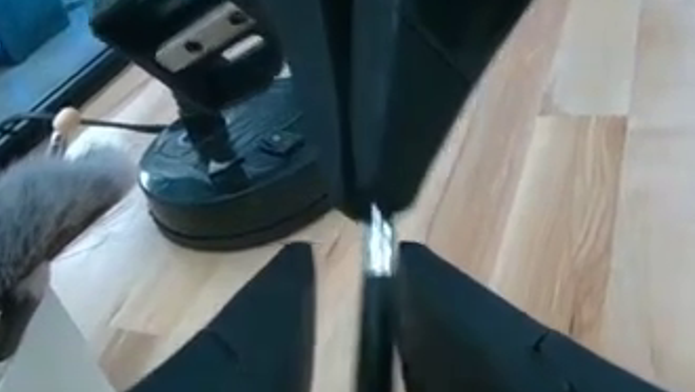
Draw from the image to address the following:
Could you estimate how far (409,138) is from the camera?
0.128 metres

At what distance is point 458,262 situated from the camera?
30.4 centimetres

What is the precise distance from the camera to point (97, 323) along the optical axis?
329 mm

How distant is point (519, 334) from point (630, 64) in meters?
0.356

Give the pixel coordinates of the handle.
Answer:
(369, 325)

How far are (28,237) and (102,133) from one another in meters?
0.336

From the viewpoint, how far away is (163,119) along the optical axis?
48.4 centimetres

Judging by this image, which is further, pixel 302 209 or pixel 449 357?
pixel 302 209

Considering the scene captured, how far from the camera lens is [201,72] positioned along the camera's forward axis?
224 mm

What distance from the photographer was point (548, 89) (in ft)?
1.288

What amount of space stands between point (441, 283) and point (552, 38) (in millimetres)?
380

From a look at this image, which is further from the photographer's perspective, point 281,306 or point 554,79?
point 554,79

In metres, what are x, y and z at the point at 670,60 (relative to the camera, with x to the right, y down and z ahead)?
(0.177, -0.075, 0.385)

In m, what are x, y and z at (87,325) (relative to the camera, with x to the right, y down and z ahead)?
(-0.128, 0.063, 0.329)

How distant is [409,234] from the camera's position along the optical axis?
12.82 inches

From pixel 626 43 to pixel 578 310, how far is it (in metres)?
0.209

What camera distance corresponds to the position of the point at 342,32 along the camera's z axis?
138 millimetres

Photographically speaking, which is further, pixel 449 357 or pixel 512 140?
pixel 512 140
